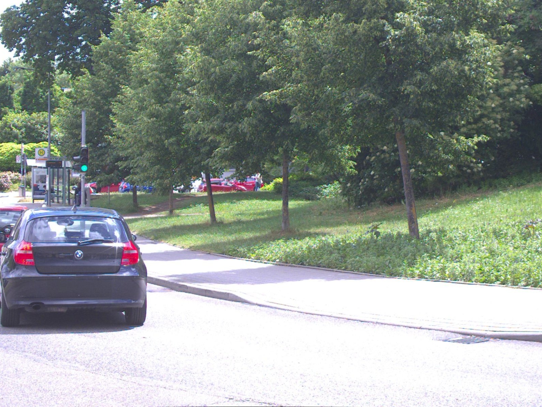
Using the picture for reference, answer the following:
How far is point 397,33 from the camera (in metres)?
22.2

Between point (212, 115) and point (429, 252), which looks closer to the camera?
point (429, 252)

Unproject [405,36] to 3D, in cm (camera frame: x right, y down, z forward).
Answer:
(256, -314, 2208)

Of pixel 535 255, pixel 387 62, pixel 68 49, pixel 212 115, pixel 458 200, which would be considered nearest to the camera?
pixel 535 255

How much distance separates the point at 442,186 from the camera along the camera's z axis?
3639 cm

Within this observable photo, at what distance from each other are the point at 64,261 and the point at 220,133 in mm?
19125

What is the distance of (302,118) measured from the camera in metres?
30.2

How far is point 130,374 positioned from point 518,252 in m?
11.3

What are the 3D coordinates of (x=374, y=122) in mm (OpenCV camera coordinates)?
(2214, -1716, 24810)

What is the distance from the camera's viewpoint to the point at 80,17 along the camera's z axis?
67.3m

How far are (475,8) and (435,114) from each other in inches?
91.6

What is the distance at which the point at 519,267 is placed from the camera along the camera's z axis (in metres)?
18.5

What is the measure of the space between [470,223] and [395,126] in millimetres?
4469

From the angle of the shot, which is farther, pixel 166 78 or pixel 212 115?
pixel 166 78

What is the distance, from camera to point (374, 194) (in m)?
38.4

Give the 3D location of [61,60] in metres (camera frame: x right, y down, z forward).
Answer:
(-12.00, -8.08, 66.10)

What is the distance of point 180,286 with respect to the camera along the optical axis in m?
20.7

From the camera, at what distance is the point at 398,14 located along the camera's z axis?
22493 millimetres

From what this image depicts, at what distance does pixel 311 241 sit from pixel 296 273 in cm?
727

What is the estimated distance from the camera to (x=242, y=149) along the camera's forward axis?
33029 mm

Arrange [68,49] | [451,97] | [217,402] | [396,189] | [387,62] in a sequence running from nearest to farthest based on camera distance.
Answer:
1. [217,402]
2. [451,97]
3. [387,62]
4. [396,189]
5. [68,49]

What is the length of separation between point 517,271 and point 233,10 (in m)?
15.7

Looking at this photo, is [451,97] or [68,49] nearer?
[451,97]
